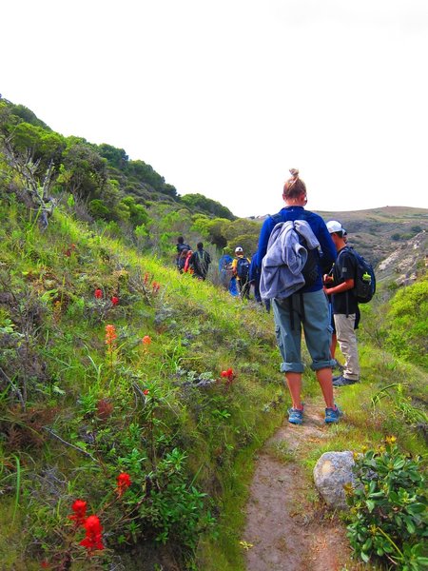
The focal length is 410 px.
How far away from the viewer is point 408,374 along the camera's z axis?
6277 mm

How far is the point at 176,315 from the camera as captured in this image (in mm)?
4328

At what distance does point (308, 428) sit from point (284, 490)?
819 millimetres

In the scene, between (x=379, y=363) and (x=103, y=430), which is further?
(x=379, y=363)

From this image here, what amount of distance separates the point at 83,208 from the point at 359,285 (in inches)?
198

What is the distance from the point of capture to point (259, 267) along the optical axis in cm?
374

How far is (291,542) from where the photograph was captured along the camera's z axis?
2369mm

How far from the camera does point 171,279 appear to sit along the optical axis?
235 inches

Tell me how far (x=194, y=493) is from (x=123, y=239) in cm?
611

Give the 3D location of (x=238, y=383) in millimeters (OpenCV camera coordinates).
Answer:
(206, 827, 3518)

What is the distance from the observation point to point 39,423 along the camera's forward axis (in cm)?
204

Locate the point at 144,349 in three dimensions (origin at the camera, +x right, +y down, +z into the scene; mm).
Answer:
(-524, 481, 3105)

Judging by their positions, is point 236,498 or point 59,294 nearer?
point 236,498

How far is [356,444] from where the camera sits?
9.98 ft

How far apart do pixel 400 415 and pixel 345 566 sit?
177 cm

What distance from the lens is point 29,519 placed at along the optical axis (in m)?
1.64

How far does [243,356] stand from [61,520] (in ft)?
9.78

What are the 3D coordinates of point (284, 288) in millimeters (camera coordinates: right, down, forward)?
(561, 26, 3281)

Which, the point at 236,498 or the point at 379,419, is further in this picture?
the point at 379,419

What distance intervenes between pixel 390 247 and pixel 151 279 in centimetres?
7568

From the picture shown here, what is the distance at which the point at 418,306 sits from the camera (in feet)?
58.6

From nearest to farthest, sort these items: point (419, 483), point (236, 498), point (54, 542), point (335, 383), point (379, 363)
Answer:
point (54, 542), point (419, 483), point (236, 498), point (335, 383), point (379, 363)

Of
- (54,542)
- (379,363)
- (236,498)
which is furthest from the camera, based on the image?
(379,363)
